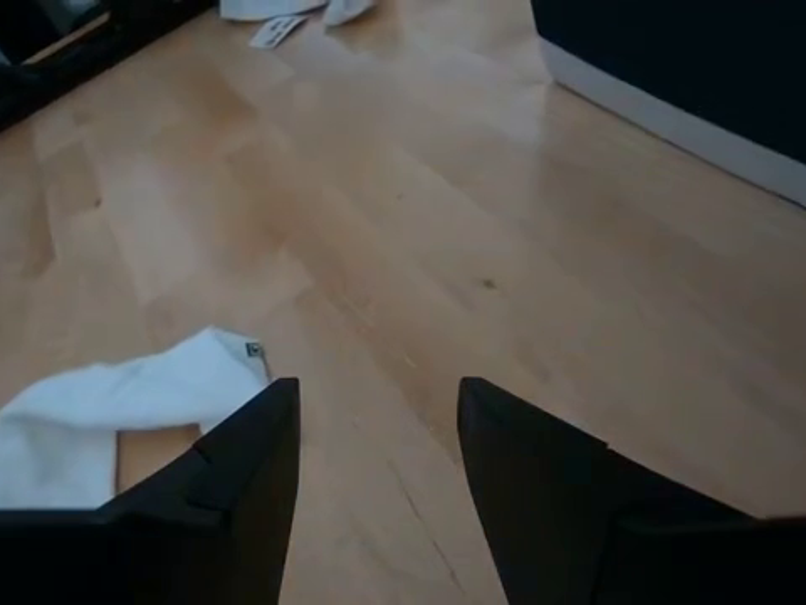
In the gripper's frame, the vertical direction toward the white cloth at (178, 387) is down.
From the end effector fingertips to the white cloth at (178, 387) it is 14.9 centimeters.
